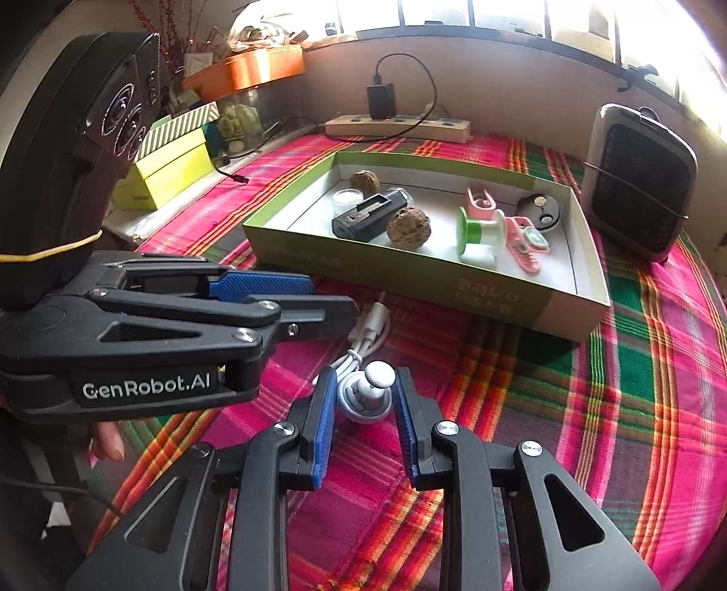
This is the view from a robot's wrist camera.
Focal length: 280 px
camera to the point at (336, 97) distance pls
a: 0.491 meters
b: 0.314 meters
a
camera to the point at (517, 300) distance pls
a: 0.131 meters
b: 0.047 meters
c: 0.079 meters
a
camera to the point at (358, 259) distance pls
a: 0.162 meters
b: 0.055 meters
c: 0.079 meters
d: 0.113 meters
a
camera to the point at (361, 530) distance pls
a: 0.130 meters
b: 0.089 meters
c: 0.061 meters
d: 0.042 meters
b
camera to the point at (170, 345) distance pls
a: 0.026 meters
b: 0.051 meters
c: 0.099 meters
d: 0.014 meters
b
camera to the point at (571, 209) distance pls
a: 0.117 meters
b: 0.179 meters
b
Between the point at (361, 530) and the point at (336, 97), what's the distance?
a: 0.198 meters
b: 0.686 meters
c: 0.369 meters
b
